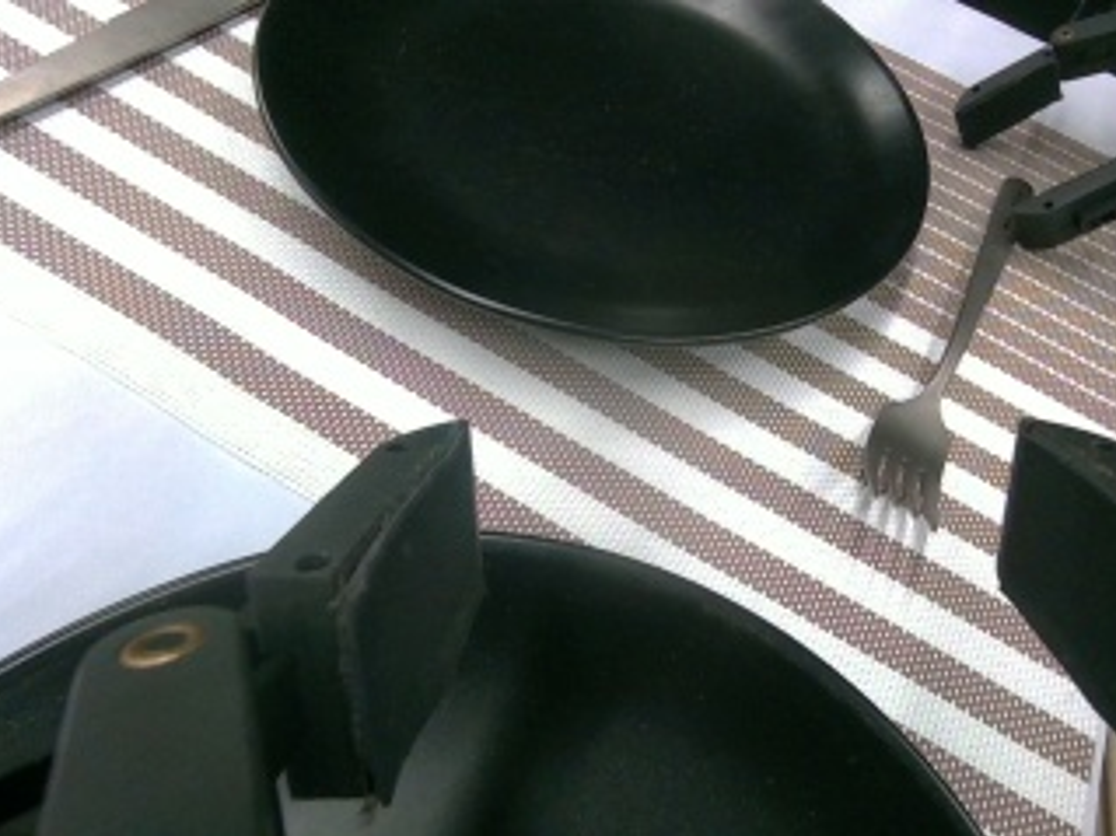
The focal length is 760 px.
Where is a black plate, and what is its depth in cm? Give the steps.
Position in the image: (631, 166)
Opposite edges: (292, 171), (925, 171)
Size in the image = 925 - 292 = 633 px
Physical size: about 19.2 cm
Depth = focal length * physical size / size in the image = 760 * 19.2 / 633 = 23.1 cm
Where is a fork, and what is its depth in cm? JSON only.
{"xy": [907, 438], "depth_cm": 22.3}
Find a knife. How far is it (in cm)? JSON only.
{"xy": [138, 43], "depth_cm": 23.7}
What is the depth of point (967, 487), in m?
0.221
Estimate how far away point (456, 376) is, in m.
0.202
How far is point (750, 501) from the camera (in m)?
0.202
